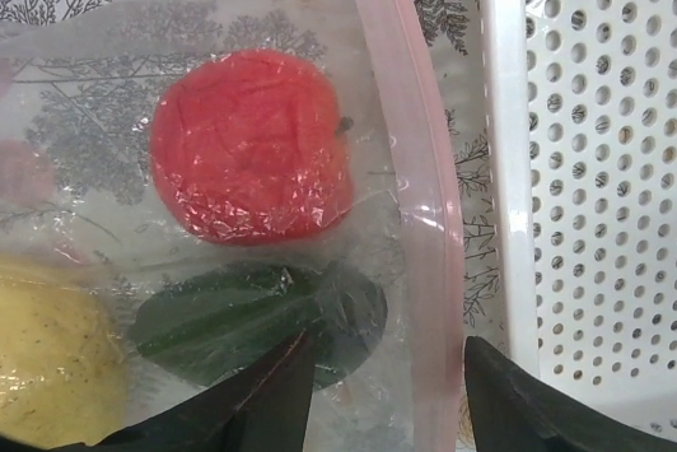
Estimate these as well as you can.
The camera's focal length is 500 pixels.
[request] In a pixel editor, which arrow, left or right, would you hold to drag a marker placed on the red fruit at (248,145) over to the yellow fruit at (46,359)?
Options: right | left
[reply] left
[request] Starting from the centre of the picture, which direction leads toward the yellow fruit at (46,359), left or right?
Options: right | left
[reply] left
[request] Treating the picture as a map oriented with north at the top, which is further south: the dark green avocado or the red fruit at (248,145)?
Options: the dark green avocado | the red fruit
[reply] the dark green avocado
